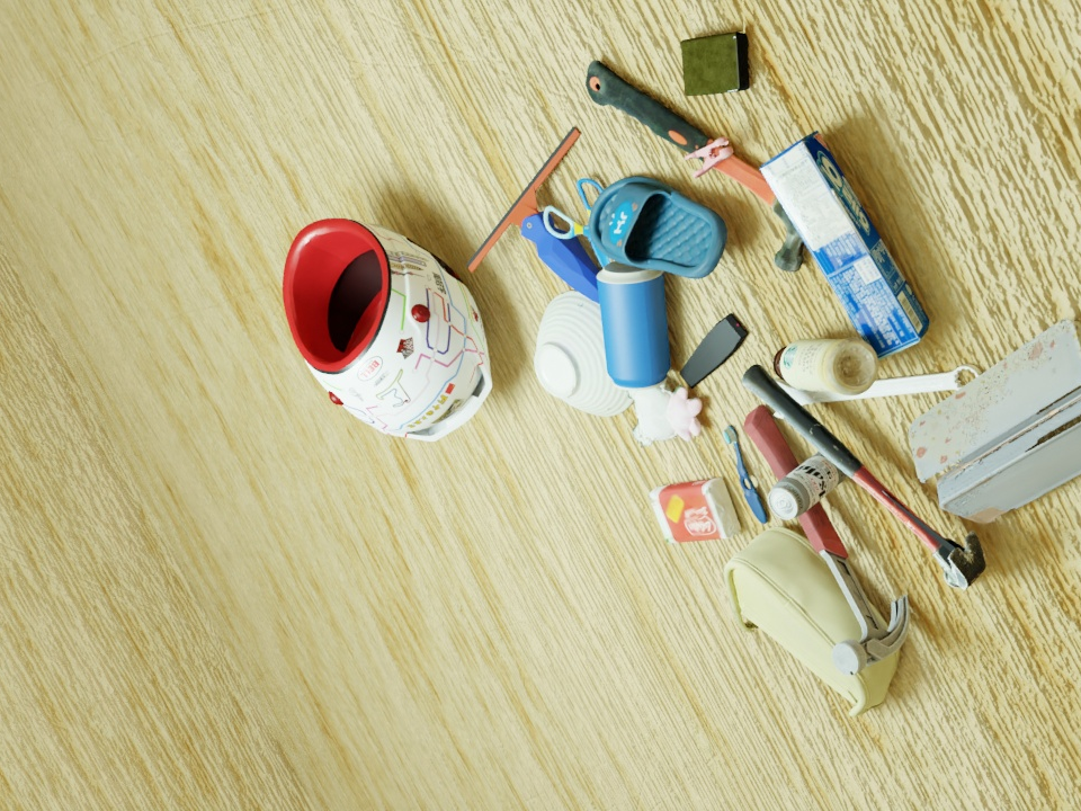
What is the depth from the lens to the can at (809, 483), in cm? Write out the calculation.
Edge pixels: (771, 511), (833, 464)
Real size parallel to the image plane ≈ 8.6 cm
Size in pixels = √((833 - 771)² + (511 - 464)²) = 78 px
Focal length ≈ 1030 px
Depth = focal length · real size / size in pixels = 1030 · 8.6 / 78 = 113.6 cm
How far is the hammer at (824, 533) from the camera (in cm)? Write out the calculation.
Edge pixels: (761, 405), (862, 672)
Real size parallel to the image plane ≈ 32.5 cm
Size in pixels = √((862 - 761)² + (672 - 405)²) = 285 px
Depth = focal length · real size / size in pixels = 1030 · 32.5 / 285 = 117.5 cm
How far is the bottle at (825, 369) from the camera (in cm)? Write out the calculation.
Edge pixels: (773, 365), (878, 365)
Real size parallel to the image plane ≈ 10.9 cm
Size in pixels = 878 - 773 = 105 px
Depth = focal length · real size / size in pixels = 1030 · 10.9 / 105 = 106.9 cm
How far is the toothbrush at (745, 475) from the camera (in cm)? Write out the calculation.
Edge pixels: (726, 427), (763, 523)
Real size parallel to the image plane ≈ 12.7 cm
Size in pixels = √((763 - 726)² + (523 - 427)²) = 103 px
Depth = focal length · real size / size in pixels = 1030 · 12.7 / 103 = 127.0 cm
